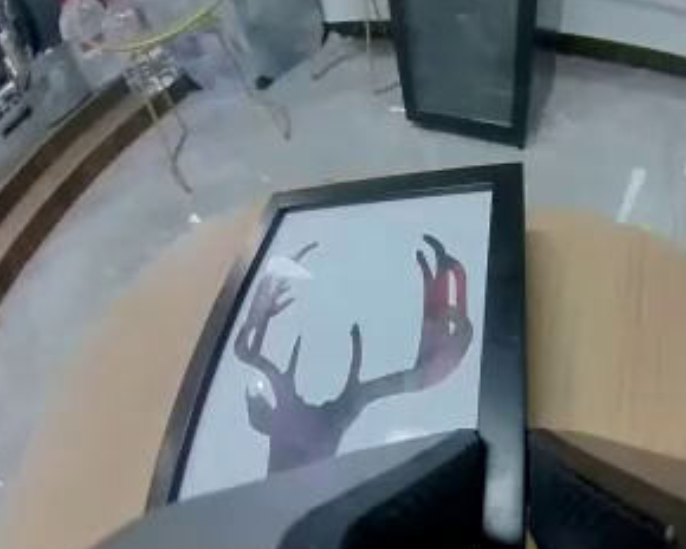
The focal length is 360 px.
Operator: Range to the surface at (195, 62), in cm? Return JSON.
Robot: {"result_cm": 170.9}
Operator: What's the distance to the surface at (261, 100) from the camera position, in cm? Return JSON.
Robot: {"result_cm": 152.9}
Operator: Which is closer to where the photo was taken from, the surface at (443, 128) or the surface at (358, 292)? Return JSON.
Robot: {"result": "surface at (358, 292)"}
